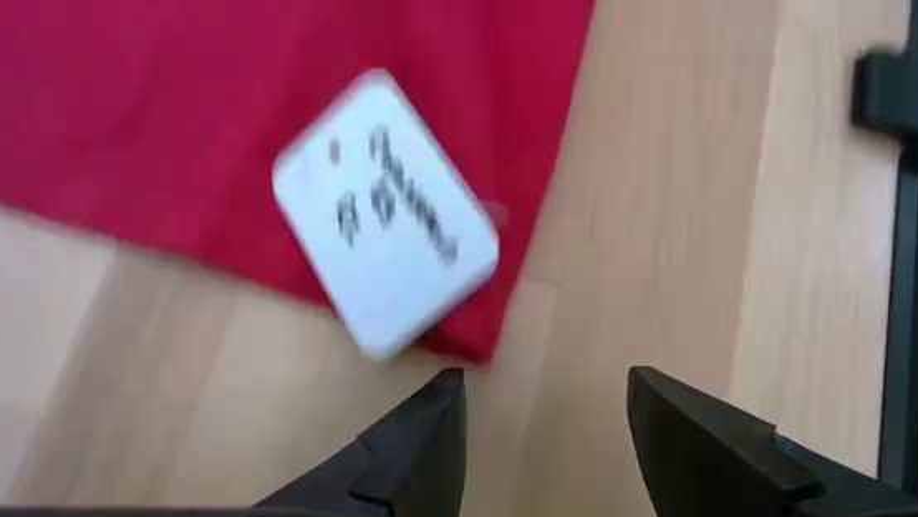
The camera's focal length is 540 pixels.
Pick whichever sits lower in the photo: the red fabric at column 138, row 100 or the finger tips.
the finger tips

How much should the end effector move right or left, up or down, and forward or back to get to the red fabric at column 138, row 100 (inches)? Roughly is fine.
4 in left; 2 in up; 1 in forward

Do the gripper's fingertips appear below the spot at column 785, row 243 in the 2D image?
yes

